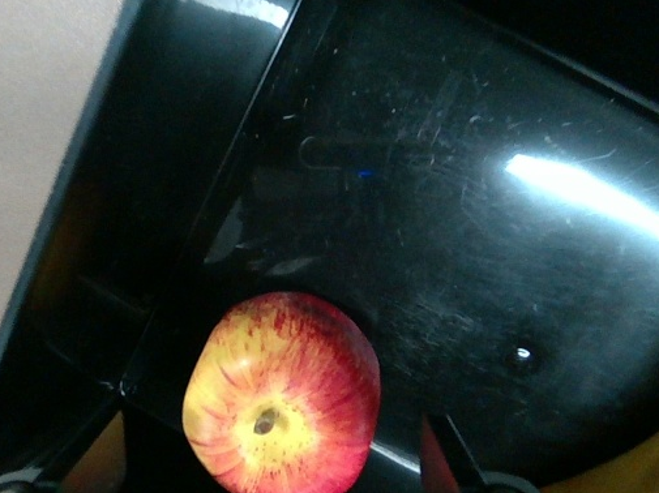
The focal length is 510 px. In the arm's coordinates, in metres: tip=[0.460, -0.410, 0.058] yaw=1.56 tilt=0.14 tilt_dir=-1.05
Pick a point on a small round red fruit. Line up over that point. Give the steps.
Small round red fruit: pixel (283, 390)
Going straight down, the gripper lands at: (272, 444)
Gap right in the picture ≈ 0.005 m
Gap up in the picture ≈ 0.021 m
Picture right, in the arm's axes = (cos(yaw), sin(yaw)) = (cos(1.56), sin(1.56)) = (0.011, 1.000)
Picture up, in the arm's axes = (-sin(yaw), cos(yaw)) = (-1.000, 0.011)
Move = gap right × picture right + gap up × picture up = 0.005 × (0.011, 1.000) + 0.021 × (-1.000, 0.011) = (-0.021, 0.005) m
Target = tip + move = (0.460, -0.410) + (-0.021, 0.005) = (0.439, -0.405) m
Length of the move = √((-0.021)² + 0.005²) = 0.022 m
Already lined up (within 0.02 m)? 0.022 ≥ 0.02, so no
